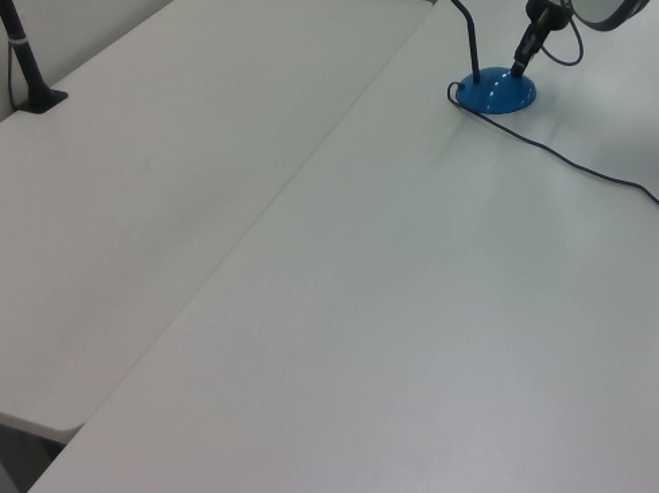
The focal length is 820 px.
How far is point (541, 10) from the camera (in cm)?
127.9
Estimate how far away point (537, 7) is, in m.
1.282
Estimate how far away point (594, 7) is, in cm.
110.3
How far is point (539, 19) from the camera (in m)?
1.290
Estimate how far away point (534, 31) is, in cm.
130.9
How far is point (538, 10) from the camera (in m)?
1.282
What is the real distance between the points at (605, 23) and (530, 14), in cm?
20.5
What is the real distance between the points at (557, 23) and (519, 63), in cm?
12.3
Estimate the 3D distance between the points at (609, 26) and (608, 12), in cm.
2.8
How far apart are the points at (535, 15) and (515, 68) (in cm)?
13.1
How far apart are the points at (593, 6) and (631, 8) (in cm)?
4.9
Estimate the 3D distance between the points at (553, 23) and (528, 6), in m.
0.049
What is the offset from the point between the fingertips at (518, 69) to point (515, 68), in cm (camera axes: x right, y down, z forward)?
-0.7, 0.0, -1.8
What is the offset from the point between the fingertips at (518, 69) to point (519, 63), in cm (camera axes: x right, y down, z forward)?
-0.1, -0.5, -2.7
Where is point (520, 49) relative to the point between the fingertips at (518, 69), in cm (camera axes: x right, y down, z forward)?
-0.9, -1.7, -10.7
